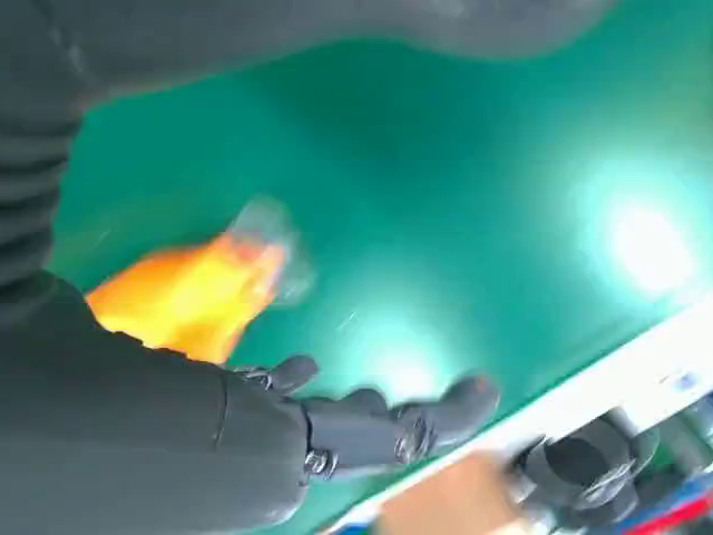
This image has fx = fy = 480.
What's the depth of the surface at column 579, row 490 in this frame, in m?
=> About 0.750m
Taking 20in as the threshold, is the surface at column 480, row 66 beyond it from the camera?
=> No
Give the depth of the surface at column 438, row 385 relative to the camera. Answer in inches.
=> About 21.7in
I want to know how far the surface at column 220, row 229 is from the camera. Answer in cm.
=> About 32.2cm
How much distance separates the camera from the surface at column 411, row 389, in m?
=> About 0.541m
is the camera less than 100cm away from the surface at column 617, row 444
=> Yes
